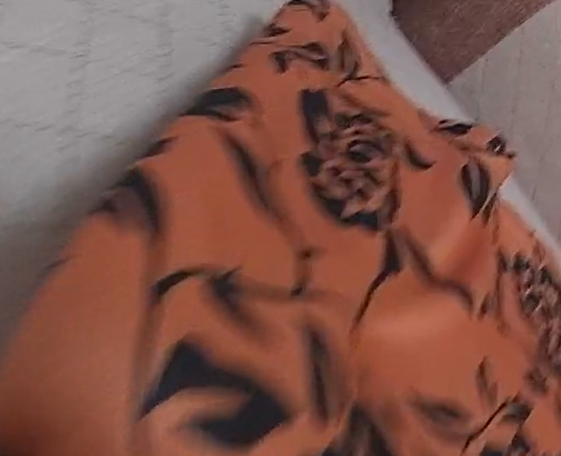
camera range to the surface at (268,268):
126 mm
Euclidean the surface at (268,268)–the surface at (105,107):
95 mm
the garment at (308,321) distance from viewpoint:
127 mm
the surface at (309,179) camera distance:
164 mm
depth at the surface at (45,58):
171 mm
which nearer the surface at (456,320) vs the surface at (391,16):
the surface at (456,320)
